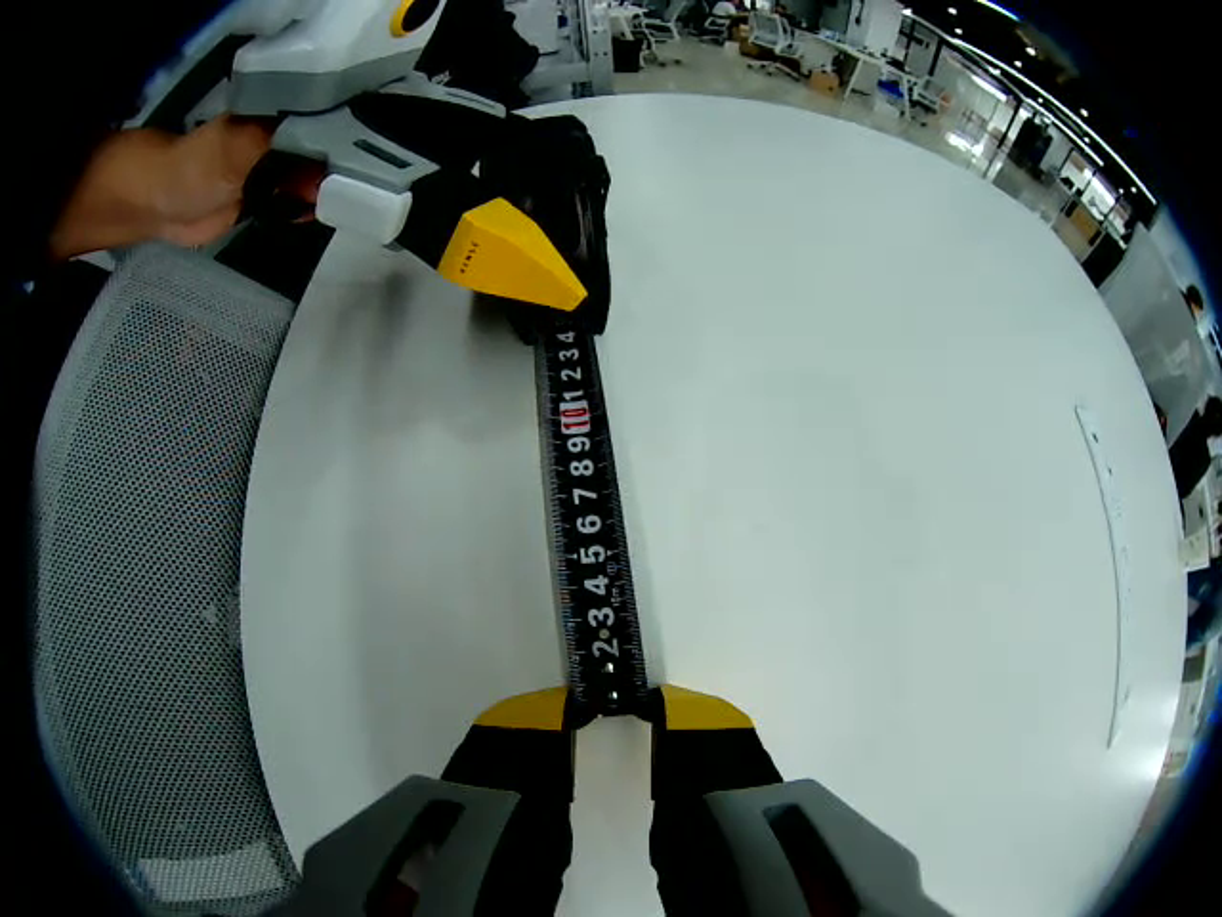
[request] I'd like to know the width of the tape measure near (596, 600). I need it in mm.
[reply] 22 millimetres.
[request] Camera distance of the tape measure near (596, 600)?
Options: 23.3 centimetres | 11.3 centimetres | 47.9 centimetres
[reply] 11.3 centimetres
